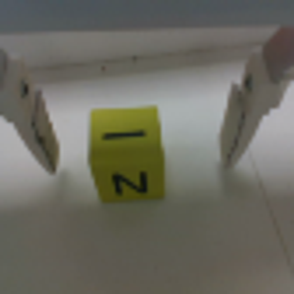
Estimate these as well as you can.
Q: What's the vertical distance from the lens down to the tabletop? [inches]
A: 6.8 inches
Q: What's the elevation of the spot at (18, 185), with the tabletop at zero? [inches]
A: 0.0 inches
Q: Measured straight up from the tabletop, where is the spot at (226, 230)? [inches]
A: 0.0 inches
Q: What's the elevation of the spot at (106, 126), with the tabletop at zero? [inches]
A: 1.3 inches
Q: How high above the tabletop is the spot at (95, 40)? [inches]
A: 0.7 inches
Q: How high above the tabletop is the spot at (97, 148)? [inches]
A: 1.3 inches
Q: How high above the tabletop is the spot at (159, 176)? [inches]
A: 0.8 inches
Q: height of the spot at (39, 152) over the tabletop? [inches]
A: 1.1 inches
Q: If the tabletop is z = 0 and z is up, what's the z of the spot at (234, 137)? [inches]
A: 1.2 inches
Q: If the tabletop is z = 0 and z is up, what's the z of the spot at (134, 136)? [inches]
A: 1.3 inches
